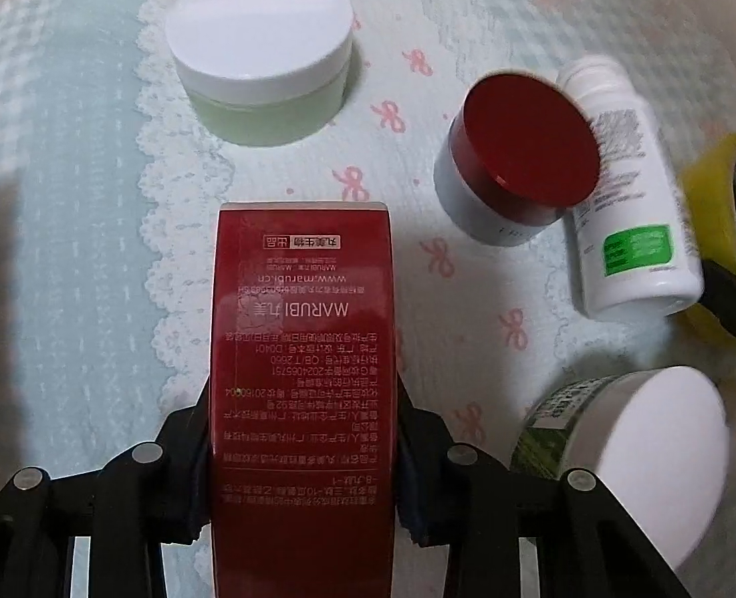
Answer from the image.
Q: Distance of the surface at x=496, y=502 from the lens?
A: 6.7 centimeters
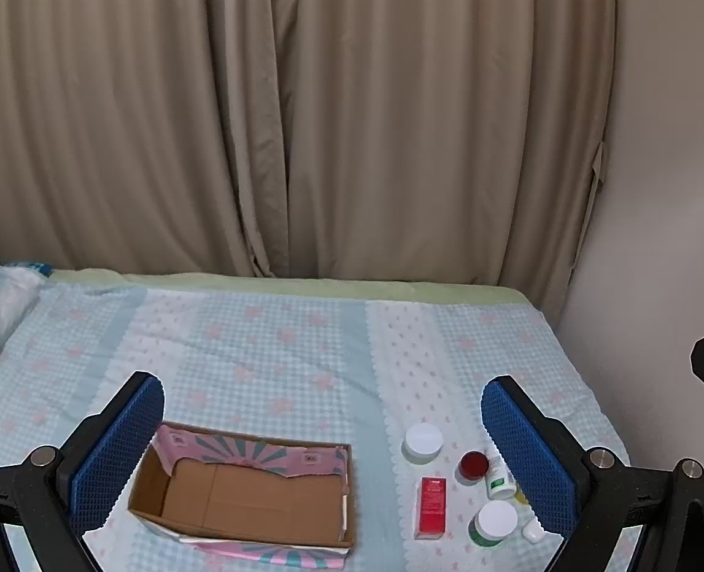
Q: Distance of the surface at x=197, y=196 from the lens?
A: 93.4 centimeters
